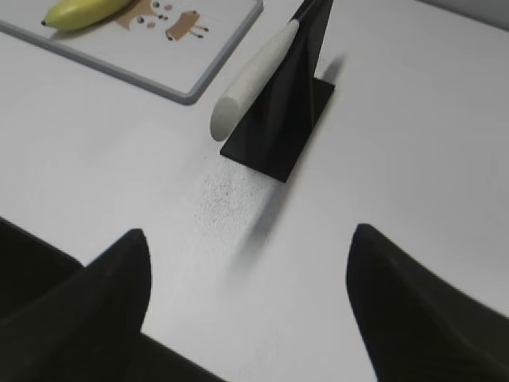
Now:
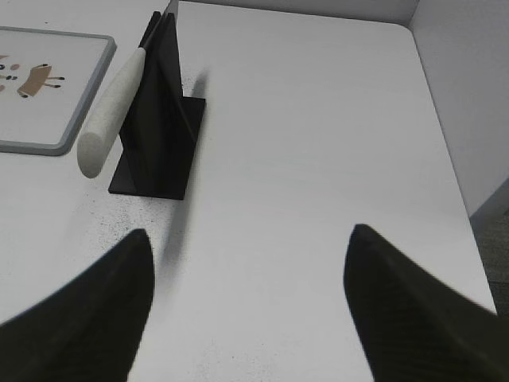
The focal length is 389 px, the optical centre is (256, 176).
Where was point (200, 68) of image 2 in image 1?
[338, 52]
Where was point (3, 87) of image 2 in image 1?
[154, 24]
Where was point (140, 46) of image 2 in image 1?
[295, 17]
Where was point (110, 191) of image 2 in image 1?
[221, 152]
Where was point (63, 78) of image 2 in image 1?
[207, 29]
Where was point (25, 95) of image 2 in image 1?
[171, 38]
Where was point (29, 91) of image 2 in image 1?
[174, 35]
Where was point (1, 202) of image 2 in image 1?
[126, 132]
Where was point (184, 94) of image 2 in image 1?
[316, 75]
